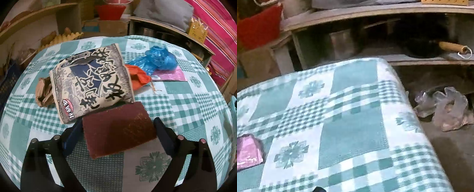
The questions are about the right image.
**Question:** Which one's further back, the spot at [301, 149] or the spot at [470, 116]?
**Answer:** the spot at [470, 116]

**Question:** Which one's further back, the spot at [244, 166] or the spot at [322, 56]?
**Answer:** the spot at [322, 56]

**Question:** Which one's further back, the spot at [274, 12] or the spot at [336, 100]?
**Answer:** the spot at [274, 12]

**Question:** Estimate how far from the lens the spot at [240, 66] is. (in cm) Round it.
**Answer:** 72 centimeters

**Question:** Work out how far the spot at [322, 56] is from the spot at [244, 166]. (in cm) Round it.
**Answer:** 69 centimeters

